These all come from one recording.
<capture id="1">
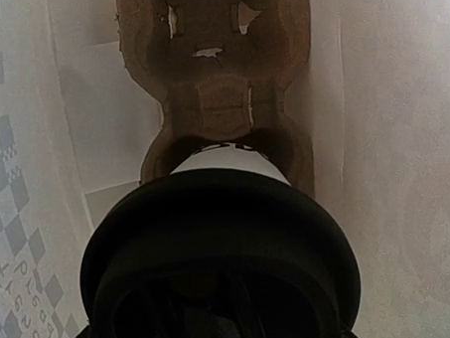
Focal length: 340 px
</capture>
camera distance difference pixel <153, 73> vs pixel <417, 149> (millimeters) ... 36
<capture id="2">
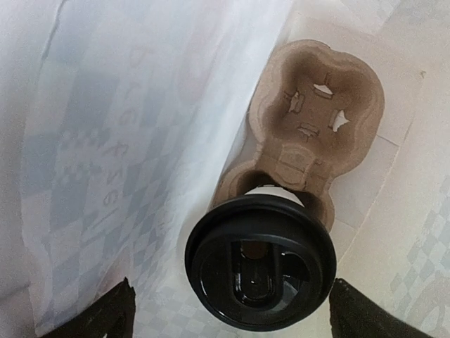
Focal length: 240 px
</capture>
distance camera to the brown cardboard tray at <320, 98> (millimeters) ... 197
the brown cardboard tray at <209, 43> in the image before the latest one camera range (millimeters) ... 225
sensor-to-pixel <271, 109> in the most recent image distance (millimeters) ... 194
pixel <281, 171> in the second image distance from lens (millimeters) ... 202
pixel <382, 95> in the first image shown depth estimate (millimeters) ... 178
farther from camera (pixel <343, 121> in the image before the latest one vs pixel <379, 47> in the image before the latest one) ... pixel <343, 121> in the image before the latest one
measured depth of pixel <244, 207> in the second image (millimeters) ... 120
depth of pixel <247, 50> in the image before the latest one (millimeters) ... 225
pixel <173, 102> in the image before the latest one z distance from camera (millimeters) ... 214
